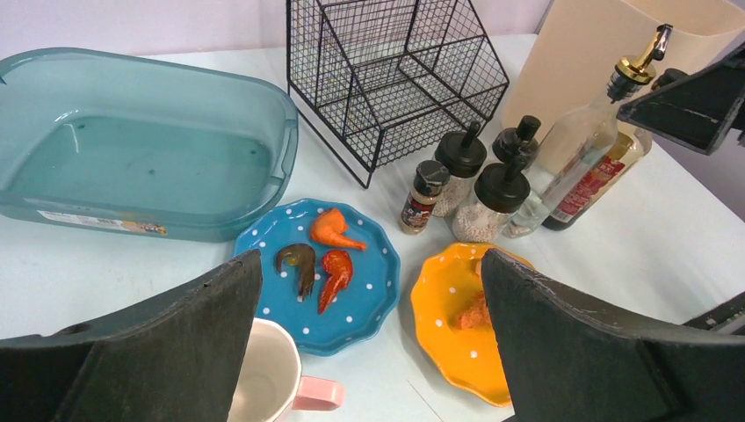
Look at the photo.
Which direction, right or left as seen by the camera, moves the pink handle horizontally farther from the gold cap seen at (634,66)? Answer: left
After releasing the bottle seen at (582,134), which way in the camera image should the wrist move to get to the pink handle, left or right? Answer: left
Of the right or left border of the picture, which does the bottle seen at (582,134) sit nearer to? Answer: right
